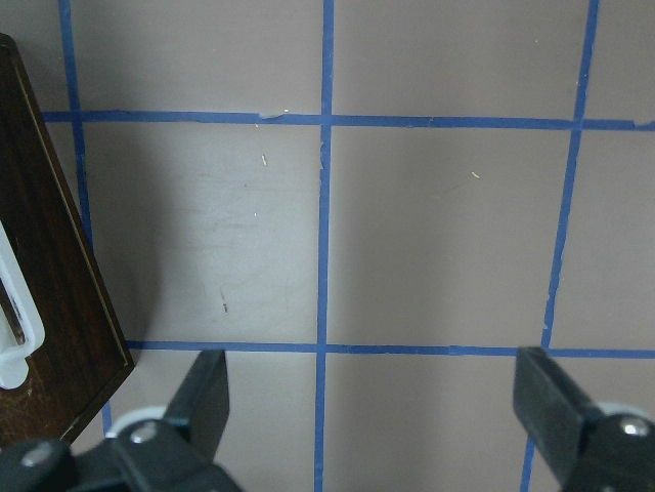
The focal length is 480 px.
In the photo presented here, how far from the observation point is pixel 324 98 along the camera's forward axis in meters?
0.445

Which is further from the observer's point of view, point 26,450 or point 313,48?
point 313,48

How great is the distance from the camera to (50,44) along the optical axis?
433 millimetres

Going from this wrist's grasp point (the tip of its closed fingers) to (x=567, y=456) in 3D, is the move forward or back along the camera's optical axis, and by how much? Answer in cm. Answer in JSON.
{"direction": "back", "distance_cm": 4.7}

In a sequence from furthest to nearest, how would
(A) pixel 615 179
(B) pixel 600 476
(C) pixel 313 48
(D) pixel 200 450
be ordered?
(A) pixel 615 179, (C) pixel 313 48, (D) pixel 200 450, (B) pixel 600 476

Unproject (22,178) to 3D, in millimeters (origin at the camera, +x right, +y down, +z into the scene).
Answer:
(-265, -55, 403)

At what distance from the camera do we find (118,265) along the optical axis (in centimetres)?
48.4

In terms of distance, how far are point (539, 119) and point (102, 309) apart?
1.510 feet

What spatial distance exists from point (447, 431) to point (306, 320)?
0.202m

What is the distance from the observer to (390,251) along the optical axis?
1.575 feet

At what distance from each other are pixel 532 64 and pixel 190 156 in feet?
1.078

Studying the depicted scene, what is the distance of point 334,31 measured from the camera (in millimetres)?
430

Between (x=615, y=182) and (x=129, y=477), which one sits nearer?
(x=129, y=477)

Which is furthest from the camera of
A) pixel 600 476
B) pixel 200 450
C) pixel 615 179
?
pixel 615 179

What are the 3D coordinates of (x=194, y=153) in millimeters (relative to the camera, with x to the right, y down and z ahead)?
(-134, -87, 457)

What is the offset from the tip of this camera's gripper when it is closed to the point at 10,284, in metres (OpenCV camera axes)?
(-0.230, -0.012, 0.162)

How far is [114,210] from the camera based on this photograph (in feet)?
1.544

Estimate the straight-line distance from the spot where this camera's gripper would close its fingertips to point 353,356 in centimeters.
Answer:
35.8

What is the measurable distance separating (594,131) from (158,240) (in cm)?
43.4

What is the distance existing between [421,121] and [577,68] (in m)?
0.149

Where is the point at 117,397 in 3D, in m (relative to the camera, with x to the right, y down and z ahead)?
(-0.237, 0.166, 0.519)

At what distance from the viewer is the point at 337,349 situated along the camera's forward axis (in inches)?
19.93

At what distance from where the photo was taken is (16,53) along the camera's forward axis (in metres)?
0.431

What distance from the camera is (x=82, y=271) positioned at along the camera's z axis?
0.456 m

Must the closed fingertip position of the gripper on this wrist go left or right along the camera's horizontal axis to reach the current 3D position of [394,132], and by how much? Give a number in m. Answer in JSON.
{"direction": "right", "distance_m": 0.044}

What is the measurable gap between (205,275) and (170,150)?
0.127 metres

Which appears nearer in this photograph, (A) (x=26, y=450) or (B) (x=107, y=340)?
(A) (x=26, y=450)
